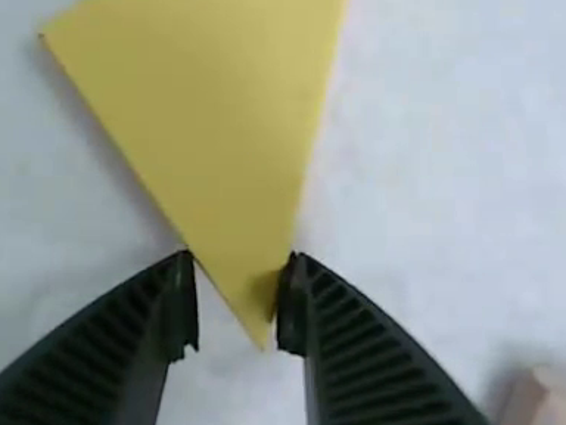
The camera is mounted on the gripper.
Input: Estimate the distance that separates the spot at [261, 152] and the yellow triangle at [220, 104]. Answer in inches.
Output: They're about 0.5 inches apart.
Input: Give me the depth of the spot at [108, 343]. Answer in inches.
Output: 4.0 inches.
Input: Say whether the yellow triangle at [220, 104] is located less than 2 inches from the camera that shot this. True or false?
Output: false
